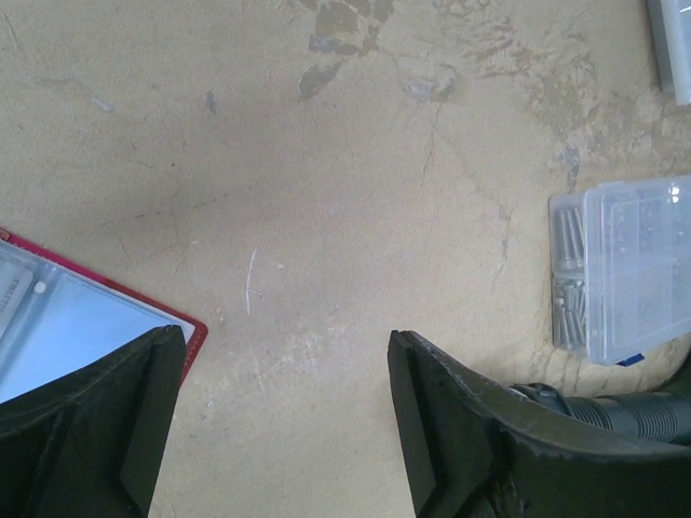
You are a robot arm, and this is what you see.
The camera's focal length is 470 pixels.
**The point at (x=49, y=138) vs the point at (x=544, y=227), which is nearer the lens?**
the point at (x=49, y=138)

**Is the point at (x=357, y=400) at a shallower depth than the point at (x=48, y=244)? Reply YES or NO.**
NO

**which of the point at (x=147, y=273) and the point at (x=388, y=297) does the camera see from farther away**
the point at (x=388, y=297)

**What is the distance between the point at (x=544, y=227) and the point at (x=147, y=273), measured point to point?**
303 mm

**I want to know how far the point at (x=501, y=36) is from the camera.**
343 mm

